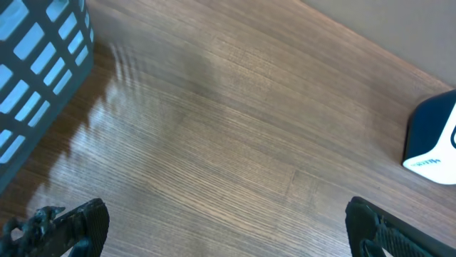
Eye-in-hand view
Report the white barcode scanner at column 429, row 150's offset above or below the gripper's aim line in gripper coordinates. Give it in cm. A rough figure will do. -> down 9 cm
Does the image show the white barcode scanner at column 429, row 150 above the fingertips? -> yes
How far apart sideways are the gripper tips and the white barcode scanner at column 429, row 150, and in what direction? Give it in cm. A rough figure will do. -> right 27 cm
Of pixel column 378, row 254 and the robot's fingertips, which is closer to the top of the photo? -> the robot's fingertips
